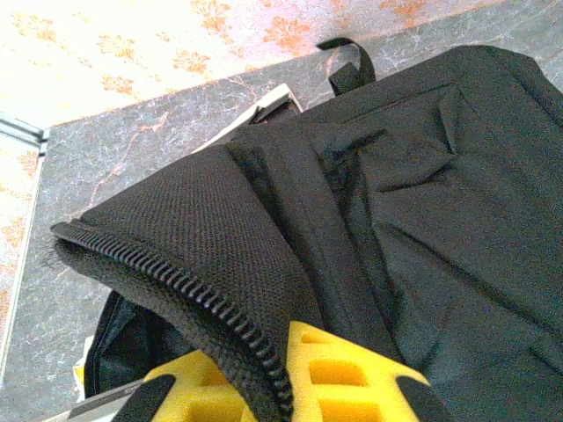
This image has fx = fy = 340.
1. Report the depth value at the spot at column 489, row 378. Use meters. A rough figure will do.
About 0.21 meters.
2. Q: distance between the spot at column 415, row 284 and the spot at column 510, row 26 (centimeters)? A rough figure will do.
About 30 centimeters.
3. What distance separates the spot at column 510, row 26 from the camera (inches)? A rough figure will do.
About 14 inches.
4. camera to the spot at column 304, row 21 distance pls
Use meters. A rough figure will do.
About 0.40 meters.
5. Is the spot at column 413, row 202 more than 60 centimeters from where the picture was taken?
No.
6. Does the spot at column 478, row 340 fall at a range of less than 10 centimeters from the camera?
No.
